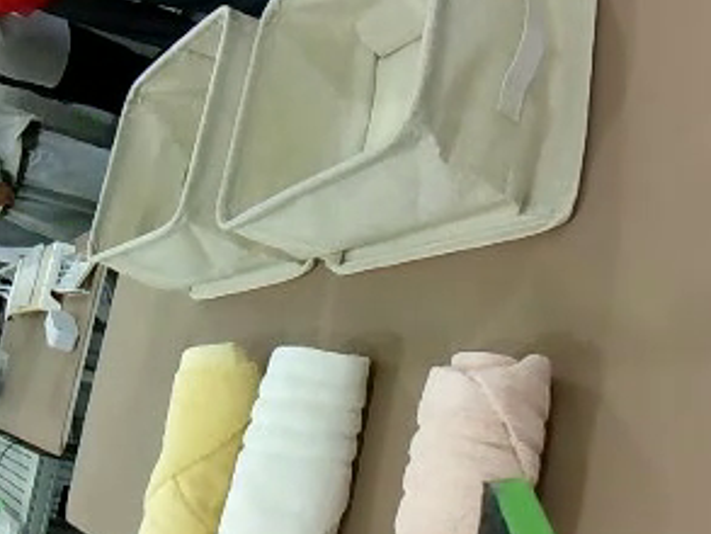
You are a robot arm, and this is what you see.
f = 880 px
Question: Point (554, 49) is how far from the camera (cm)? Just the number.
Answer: 54.7

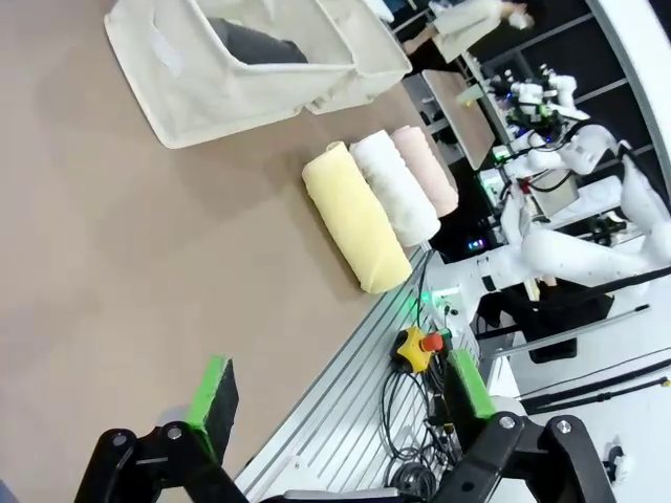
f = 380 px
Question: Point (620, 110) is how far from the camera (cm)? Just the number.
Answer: 321.0

